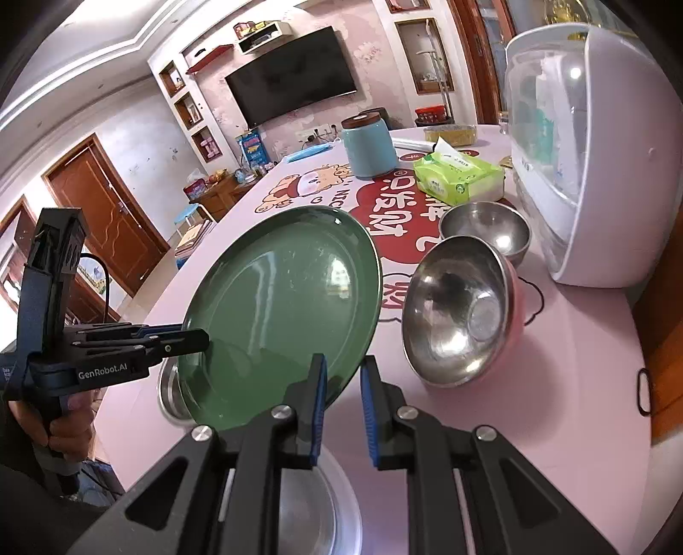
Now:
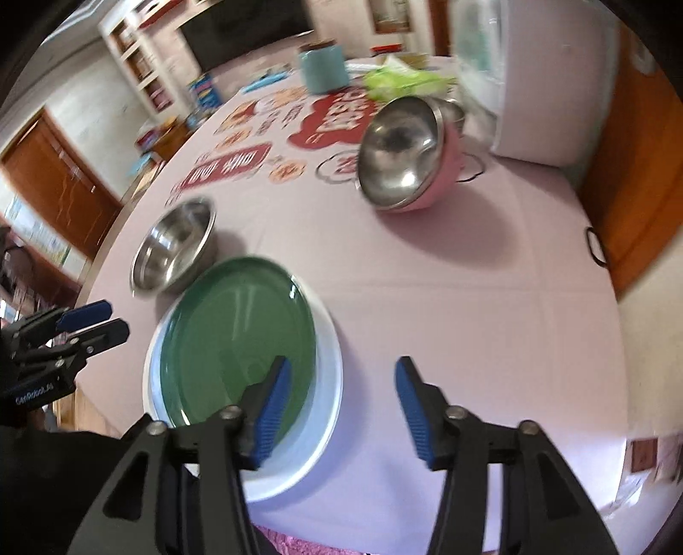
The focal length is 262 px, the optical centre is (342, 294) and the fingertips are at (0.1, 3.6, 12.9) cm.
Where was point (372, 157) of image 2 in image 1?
[420, 312]
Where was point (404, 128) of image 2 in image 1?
[460, 275]
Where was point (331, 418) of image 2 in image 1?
out of view
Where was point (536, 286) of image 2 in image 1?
[573, 459]
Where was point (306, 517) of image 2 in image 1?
out of view
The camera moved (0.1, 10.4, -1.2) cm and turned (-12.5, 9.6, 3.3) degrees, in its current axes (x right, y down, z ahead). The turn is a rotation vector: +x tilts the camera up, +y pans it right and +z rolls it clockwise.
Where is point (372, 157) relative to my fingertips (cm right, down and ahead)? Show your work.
In image 1: (420, 312)
Lens distortion: too large to triangulate
Depth ≈ 24.9 cm
Right of the camera ≈ 3.1 cm
Down from the camera ≈ -14.5 cm
Offset = (right, down, depth) - fingertips = (3.1, -14.5, 24.9) - (0.1, 3.6, 12.9) = (3.0, -18.1, 12.0) cm
Would the fingertips close on that exact spot? no
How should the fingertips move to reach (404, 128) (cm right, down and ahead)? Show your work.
In image 1: (460, 275)
Lens distortion: too large to triangulate
Depth ≈ 22.1 cm
Right of the camera ≈ 6.2 cm
Down from the camera ≈ -16.8 cm
Offset = (right, down, depth) - fingertips = (6.2, -16.8, 22.1) - (0.1, 3.6, 12.9) = (6.1, -20.4, 9.2) cm
Would the fingertips close on that exact spot? no
